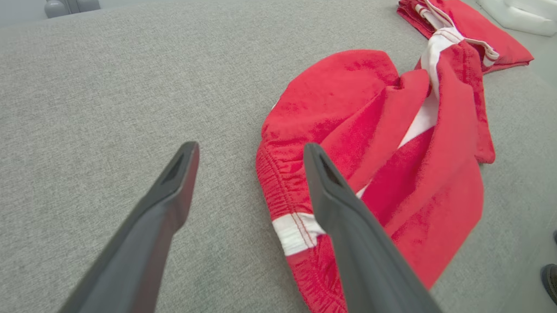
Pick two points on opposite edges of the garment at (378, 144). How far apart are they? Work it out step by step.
Real size ≈ 16.4 cm
Opposite edges: (322, 60), (453, 255)
Size in pixels = √((453 − 322)² + (255 − 60)²) = 235 px
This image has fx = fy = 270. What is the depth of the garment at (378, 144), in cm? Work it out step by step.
Depth = focal length × real size / size in pixels = 270 × 16.4 / 235 = 18.8 cm
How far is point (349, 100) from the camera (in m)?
0.207
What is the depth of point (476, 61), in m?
0.255
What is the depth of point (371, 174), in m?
0.167
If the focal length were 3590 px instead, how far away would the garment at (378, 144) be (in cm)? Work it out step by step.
Depth = focal length × real size / size in pixels = 3590 × 16.4 / 235 = 250.5 cm
